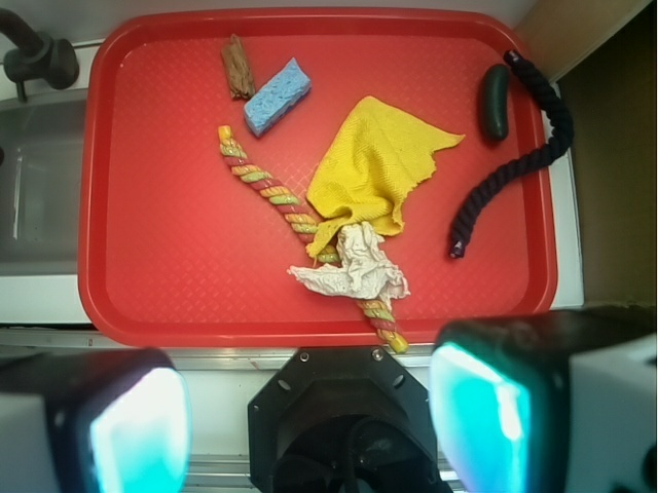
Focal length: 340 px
### If I drew a straight line from point (109, 301) to the yellow cloth seen at (380, 164), how long would it be? (in m) Leave out the unit.
0.254

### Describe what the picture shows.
A tray viewed from above holds a yellow cloth, a blue sponge, a multicoloured twisted rope, a dark rope, a crumpled white piece of material, a crumpled brown item and a dark green elongated object, with parts of a gripper at the bottom of the view.

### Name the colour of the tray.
The tray is red.

### Depth estimate for the yellow cloth seen at (380, 164), please. (in m) Leave out the unit.
0.273

### How far from the blue sponge seen at (277, 95) is point (282, 328)? (in m) Leave out the unit.
0.195

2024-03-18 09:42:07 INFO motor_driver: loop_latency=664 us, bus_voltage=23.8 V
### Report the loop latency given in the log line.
The loop latency is 664 us.

### Point (309, 309) and point (341, 72): distance? (in m) Leave out the unit.
0.216

